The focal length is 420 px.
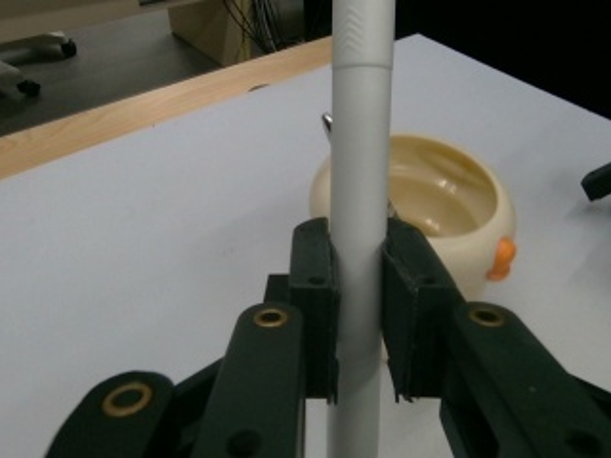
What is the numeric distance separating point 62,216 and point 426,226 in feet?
0.85

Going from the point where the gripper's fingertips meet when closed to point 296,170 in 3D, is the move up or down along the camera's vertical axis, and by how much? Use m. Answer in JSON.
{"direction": "up", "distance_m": 0.058}

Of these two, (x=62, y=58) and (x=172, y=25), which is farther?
(x=172, y=25)

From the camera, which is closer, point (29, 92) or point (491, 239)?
point (491, 239)

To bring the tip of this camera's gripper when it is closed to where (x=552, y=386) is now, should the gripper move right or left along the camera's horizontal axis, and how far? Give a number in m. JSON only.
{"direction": "right", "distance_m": 0.021}

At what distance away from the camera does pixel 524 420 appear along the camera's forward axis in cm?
4.8

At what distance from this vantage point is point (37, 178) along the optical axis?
1.096ft

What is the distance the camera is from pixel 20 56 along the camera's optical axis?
167.8 cm

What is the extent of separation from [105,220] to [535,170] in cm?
37.1

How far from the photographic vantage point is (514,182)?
36.6 cm

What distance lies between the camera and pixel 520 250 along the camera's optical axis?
31.0cm

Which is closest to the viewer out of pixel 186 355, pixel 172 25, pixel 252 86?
pixel 186 355

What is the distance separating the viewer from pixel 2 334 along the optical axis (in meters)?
0.24

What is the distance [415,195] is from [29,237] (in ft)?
0.87

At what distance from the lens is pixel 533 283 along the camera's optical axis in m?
0.29

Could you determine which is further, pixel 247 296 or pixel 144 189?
pixel 144 189

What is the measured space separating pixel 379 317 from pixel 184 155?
0.31m

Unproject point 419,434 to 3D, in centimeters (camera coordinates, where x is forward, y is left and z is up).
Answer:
(21.6, -6.0, -10.8)

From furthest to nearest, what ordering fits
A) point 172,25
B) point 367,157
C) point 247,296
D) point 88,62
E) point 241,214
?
point 172,25
point 88,62
point 241,214
point 247,296
point 367,157

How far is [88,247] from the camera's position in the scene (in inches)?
11.37

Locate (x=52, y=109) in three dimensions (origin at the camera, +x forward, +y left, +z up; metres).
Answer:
(1.431, 0.874, 0.413)

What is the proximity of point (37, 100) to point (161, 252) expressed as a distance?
1.52 metres

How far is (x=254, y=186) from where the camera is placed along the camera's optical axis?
34.2 cm

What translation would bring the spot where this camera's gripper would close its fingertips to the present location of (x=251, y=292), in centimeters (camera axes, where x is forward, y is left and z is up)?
(15.7, 4.6, -3.4)

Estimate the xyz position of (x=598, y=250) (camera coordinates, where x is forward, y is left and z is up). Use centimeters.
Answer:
(31.4, -22.5, -1.7)

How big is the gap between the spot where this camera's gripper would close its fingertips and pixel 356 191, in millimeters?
30

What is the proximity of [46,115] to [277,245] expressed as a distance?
1.46m
